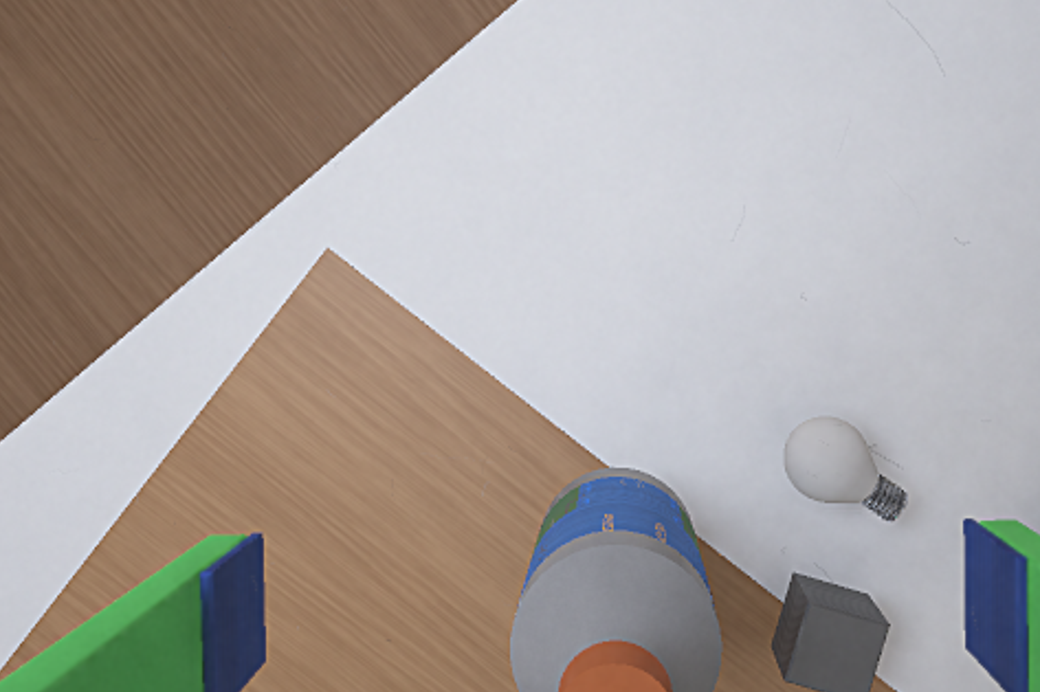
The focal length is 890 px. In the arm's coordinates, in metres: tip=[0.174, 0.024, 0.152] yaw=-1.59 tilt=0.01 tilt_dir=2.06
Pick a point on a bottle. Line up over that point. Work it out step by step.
Bottle: at (616, 624)
Going straight down, the gripper lands at: (618, 369)
Gap right in the picture ≈ -0.001 m
Gap up in the picture ≈ -0.053 m
Picture right, in the arm's axes = (cos(yaw), sin(yaw)) = (cos(-1.59), sin(-1.59)) = (-0.019, -1.000)
Picture up, in the arm's axes = (-sin(yaw), cos(yaw)) = (1.000, -0.019)
Move = gap right × picture right + gap up × picture up = -0.001 × (-0.019, -1.000) + (-0.053) × (1.000, -0.019) = (-0.053, 0.002) m
Goal = tip + move = (0.174, 0.024) + (-0.053, 0.002) = (0.121, 0.026) m
Distance to move = √((-0.053)² + 0.002²) = 0.053 m
Lined up to begin with (within 0.02 m)? 0.053 ≥ 0.02, so no
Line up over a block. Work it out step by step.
Block: at (830, 638)
Going straight down, the gripper lands at: (618, 369)
Gap right in the picture ≈ 0.075 m
Gap up in the picture ≈ -0.095 m
Picture right, in the arm's axes = (cos(yaw), sin(yaw)) = (cos(-1.59), sin(-1.59)) = (-0.019, -1.000)
Picture up, in the arm's axes = (-sin(yaw), cos(yaw)) = (1.000, -0.019)
Move = gap right × picture right + gap up × picture up = 0.075 × (-0.019, -1.000) + (-0.095) × (1.000, -0.019) = (-0.096, -0.073) m
Goal = tip + move = (0.174, 0.024) + (-0.096, -0.073) = (0.078, -0.049) m
Distance to move = √((-0.096)² + (-0.073)²) = 0.121 m
Lined up to begin with (within 0.02 m)? 0.121 ≥ 0.02, so no
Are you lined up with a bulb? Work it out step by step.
Bulb: at (838, 469)
Going straight down, the gripper lands at: (618, 369)
Gap right in the picture ≈ 0.079 m
Gap up in the picture ≈ -0.032 m
Picture right, in the arm's axes = (cos(yaw), sin(yaw)) = (cos(-1.59), sin(-1.59)) = (-0.019, -1.000)
Picture up, in the arm's axes = (-sin(yaw), cos(yaw)) = (1.000, -0.019)
Move = gap right × picture right + gap up × picture up = 0.079 × (-0.019, -1.000) + (-0.032) × (1.000, -0.019) = (-0.034, -0.078) m
Goal = tip + move = (0.174, 0.024) + (-0.034, -0.078) = (0.140, -0.054) m
Distance to move = √((-0.034)² + (-0.078)²) = 0.085 m
Lined up (within 0.02 m)? 0.085 ≥ 0.02, so no
